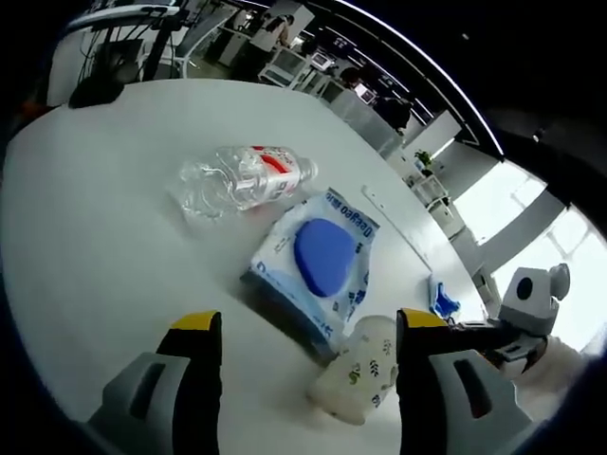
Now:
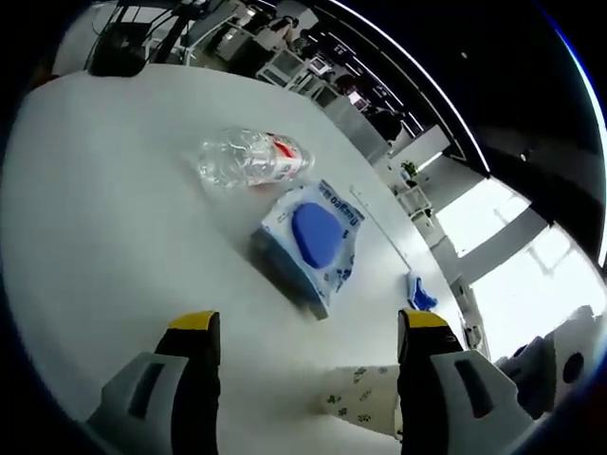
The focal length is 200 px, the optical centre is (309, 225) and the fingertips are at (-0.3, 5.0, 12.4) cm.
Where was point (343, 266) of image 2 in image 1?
[357, 287]
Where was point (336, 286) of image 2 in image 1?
[347, 315]
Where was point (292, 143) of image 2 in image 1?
[287, 154]
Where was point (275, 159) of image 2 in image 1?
[266, 178]
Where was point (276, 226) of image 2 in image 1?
[273, 258]
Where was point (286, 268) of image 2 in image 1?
[285, 310]
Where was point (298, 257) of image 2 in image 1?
[301, 290]
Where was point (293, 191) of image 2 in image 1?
[294, 209]
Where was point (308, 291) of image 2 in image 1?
[312, 332]
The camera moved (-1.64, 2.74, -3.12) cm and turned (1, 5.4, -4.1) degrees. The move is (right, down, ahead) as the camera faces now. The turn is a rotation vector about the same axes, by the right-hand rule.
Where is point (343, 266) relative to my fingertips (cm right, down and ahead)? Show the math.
In image 1: (357, 287)
Lens distortion: too large to triangulate
Depth ≈ 25.7 cm
Right of the camera ≈ 4.5 cm
Down from the camera ≈ 5.5 cm
From the fingertips = (right, down, depth) - fingertips = (4.5, 5.5, 25.7) - (-0.3, 5.0, 12.4) = (4.8, 0.5, 13.3) cm
Between the fingers? no
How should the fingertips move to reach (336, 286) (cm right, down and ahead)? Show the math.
In image 1: (347, 315)
Lens distortion: too large to triangulate
Depth ≈ 21.8 cm
Right of the camera ≈ 3.0 cm
Down from the camera ≈ 7.0 cm
From the fingertips = (right, down, depth) - fingertips = (3.0, 7.0, 21.8) - (-0.3, 5.0, 12.4) = (3.3, 2.0, 9.4) cm
Between the fingers? no
